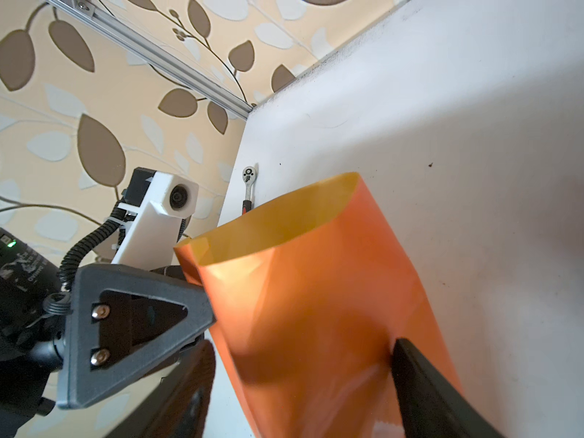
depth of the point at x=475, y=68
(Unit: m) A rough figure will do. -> It's roughly 0.22 m from the lens.
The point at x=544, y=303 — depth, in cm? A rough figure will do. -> The depth is 15 cm.
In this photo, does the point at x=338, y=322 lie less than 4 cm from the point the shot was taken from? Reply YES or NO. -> NO
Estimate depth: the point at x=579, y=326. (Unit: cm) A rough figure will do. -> Roughly 13 cm from the viewpoint.
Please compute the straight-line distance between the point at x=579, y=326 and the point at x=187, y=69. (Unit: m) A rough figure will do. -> roughly 0.80 m
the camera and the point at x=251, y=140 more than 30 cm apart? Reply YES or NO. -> YES
